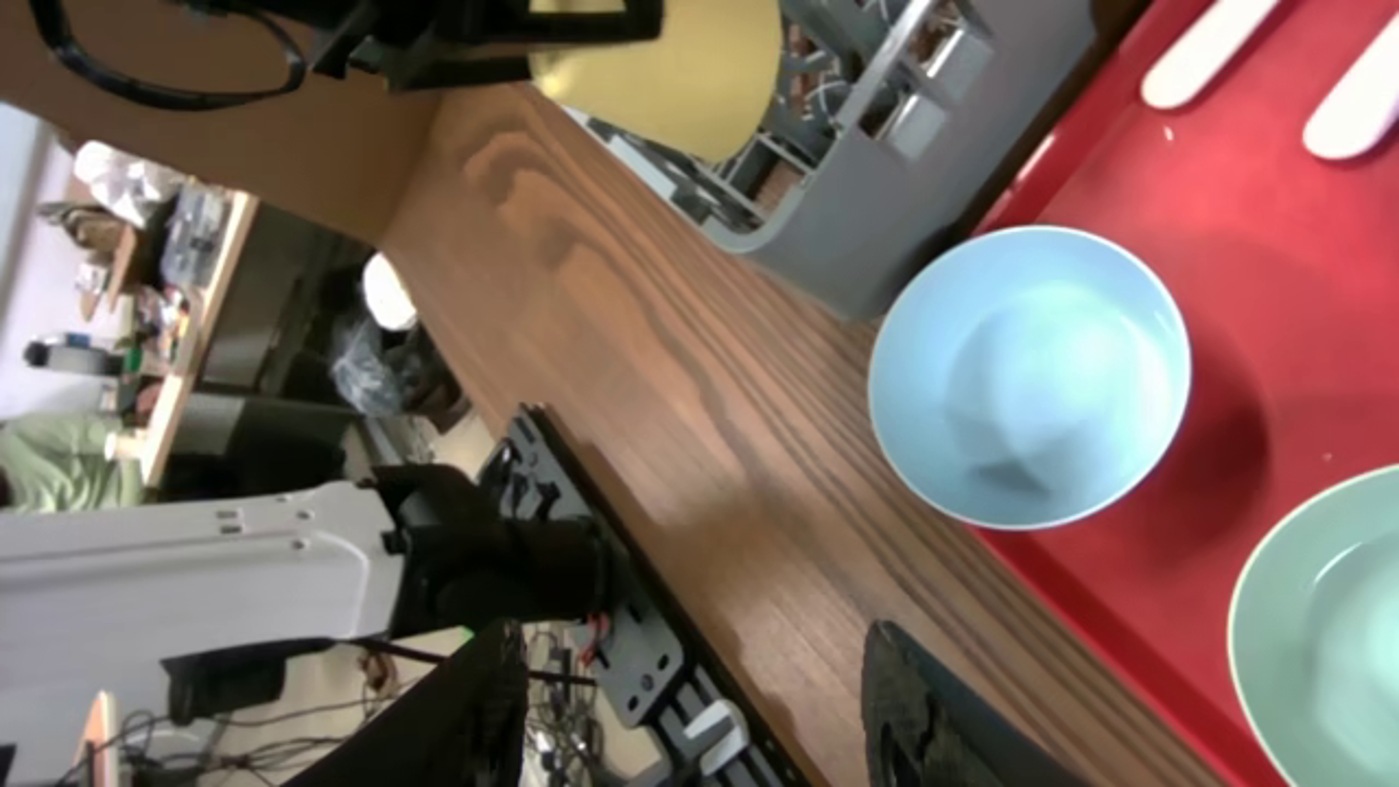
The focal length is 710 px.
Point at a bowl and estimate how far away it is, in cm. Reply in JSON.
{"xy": [1032, 348], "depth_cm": 31.1}
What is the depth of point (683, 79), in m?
0.28
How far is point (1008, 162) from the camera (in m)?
0.34
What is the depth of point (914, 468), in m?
0.30
